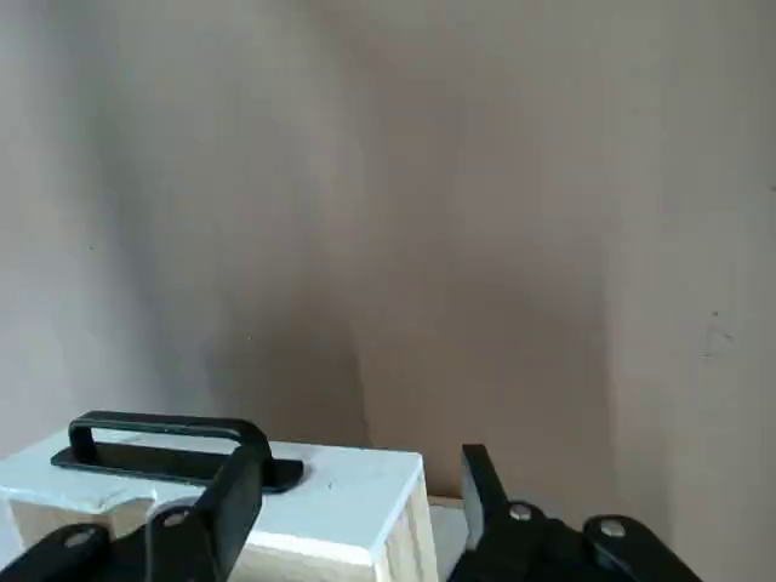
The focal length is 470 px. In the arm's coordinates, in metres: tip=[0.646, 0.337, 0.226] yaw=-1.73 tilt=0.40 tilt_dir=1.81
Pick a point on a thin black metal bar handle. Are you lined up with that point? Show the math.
Thin black metal bar handle: at (233, 429)
Where the gripper would land: (486, 292)
Error right in the picture: about -0.119 m
Error up in the picture: about -0.057 m
Picture right, in the arm's axes = (cos(yaw), sin(yaw)) = (cos(-1.73), sin(-1.73)) = (-0.159, -0.987)
Picture up, in the arm's axes = (-sin(yaw), cos(yaw)) = (0.987, -0.159)
Move = error right * picture right + error up * picture up = -0.119 * (-0.159, -0.987) + (-0.057) * (0.987, -0.159) = (-0.037, 0.127) m
Target = tip + move = (0.646, 0.337) + (-0.037, 0.127) = (0.609, 0.464) m
Length of the move = sqrt((-0.037)^2 + 0.127^2) = 0.132 m
Lined up (within 0.02 m)? 0.132 >= 0.02, so no
